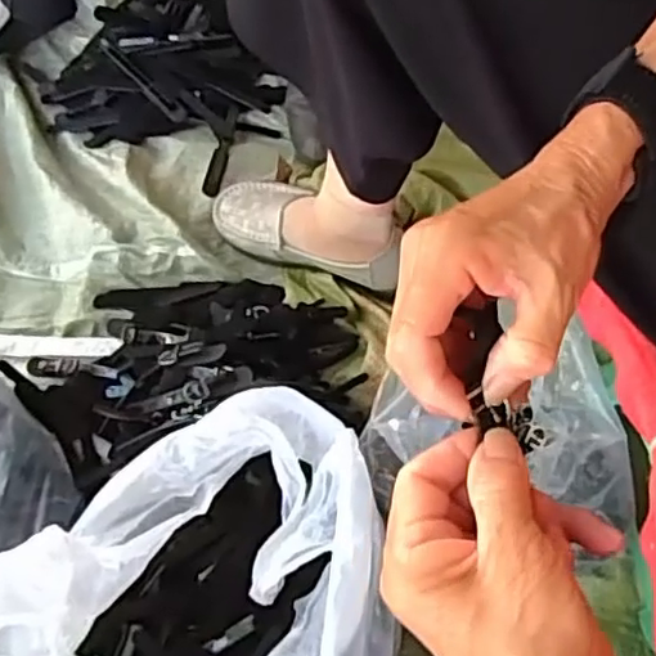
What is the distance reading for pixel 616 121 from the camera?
0.983 feet

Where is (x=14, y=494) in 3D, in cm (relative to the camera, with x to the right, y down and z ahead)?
(-24.4, 13.1, 65.7)

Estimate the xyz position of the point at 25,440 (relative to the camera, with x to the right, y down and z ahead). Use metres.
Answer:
(-0.248, 0.093, 0.689)

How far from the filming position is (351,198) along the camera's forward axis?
2.139ft

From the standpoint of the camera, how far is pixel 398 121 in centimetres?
51.1

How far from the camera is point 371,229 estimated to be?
2.248 feet

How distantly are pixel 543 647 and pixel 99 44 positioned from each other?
0.835m

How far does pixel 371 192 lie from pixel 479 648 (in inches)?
17.42

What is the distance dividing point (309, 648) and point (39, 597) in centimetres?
17.4

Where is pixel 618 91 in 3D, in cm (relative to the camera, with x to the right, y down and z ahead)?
(12.0, -9.7, 30.3)

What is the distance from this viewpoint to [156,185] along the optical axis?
2.773 ft

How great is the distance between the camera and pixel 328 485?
57.6 centimetres

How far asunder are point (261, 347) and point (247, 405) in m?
0.119

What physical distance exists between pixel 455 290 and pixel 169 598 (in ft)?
1.486

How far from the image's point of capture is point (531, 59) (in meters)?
0.438

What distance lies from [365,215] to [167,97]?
1.057 ft

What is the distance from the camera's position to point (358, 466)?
54.6 cm

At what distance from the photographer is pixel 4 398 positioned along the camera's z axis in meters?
0.703
